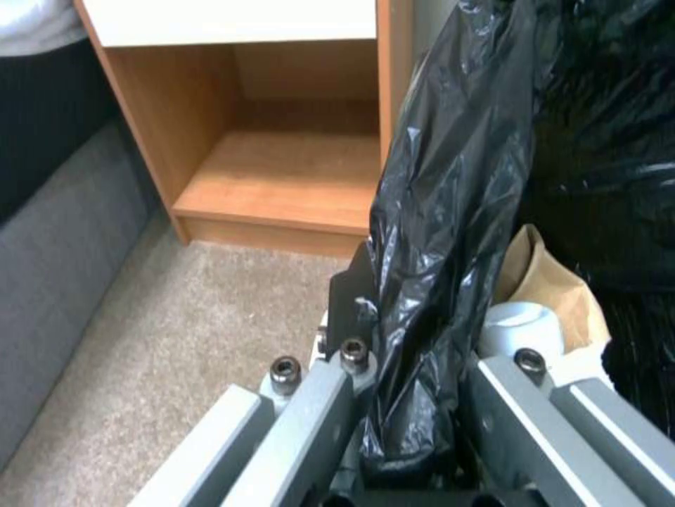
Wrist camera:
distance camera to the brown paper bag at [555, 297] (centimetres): 25
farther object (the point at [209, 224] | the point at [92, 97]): point at [209, 224]
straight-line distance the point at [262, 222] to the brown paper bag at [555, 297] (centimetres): 42
